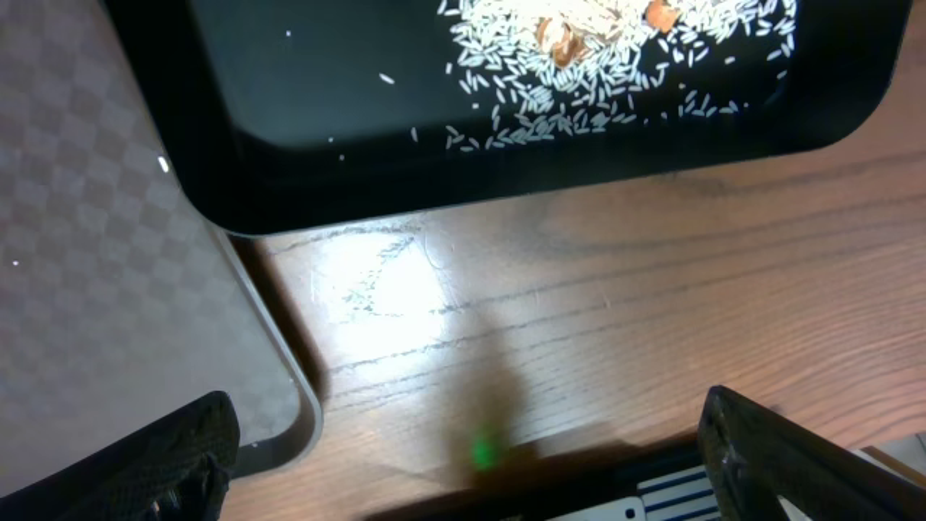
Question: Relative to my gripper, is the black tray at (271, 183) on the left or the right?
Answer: Left

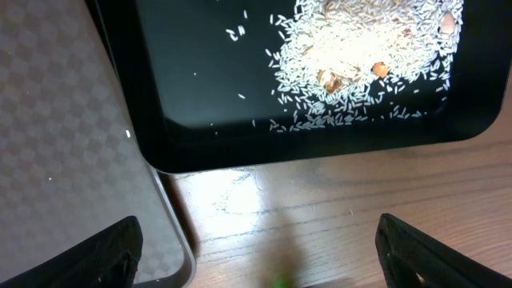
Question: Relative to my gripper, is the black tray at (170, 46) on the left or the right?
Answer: Left

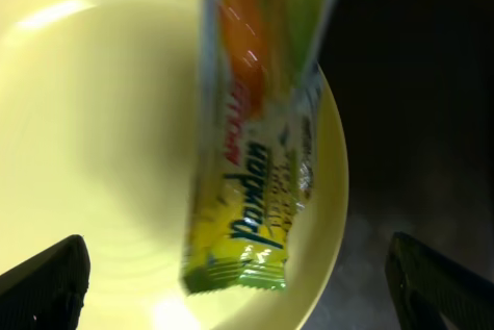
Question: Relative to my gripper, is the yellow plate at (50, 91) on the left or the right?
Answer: Left

